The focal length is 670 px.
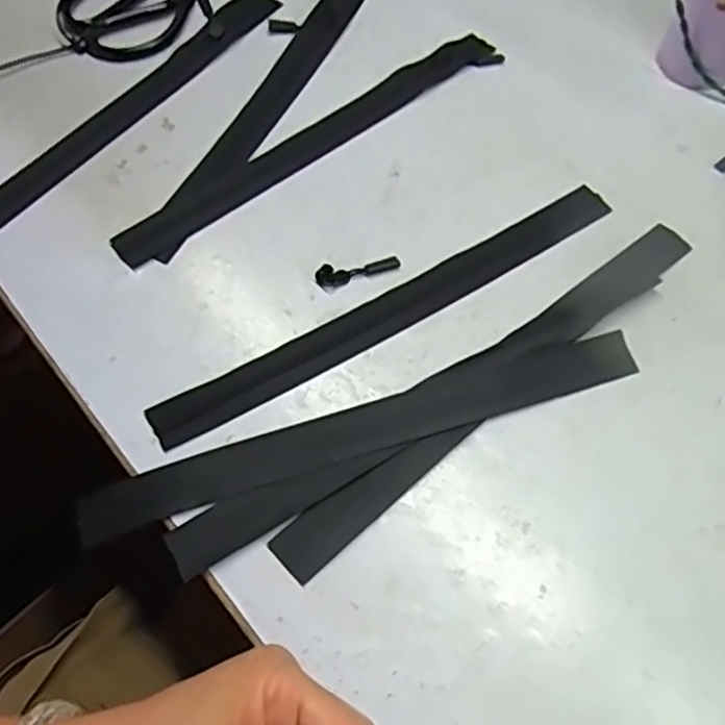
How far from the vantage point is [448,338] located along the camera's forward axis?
1.438 ft

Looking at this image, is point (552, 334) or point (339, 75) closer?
point (552, 334)

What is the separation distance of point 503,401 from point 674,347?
0.125 meters

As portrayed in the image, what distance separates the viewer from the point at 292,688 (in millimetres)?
256

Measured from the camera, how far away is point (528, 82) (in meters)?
0.552

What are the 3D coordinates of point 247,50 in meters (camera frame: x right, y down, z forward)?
(-0.095, -0.259, 0.555)

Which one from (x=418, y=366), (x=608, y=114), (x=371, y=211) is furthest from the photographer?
(x=608, y=114)

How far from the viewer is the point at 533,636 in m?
0.357

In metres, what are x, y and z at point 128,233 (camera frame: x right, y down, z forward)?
(-0.163, -0.090, 0.466)

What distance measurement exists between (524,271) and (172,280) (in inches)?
9.52

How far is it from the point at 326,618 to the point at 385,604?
33 millimetres

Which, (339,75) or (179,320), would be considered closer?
(179,320)

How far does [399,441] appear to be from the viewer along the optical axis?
1.318 ft

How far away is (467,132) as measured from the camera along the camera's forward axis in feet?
1.729

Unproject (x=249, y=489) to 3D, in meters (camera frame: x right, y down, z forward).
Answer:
(-0.065, 0.073, 0.386)

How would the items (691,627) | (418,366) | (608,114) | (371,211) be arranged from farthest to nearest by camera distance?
(608,114) > (371,211) > (418,366) > (691,627)

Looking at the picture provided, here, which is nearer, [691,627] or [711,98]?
[691,627]

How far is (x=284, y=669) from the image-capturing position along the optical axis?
0.852ft

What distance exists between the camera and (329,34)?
567 mm

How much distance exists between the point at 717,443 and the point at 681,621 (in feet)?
0.367

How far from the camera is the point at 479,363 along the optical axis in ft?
1.412

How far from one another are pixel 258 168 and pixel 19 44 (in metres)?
0.254

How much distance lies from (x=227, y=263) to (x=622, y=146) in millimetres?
321
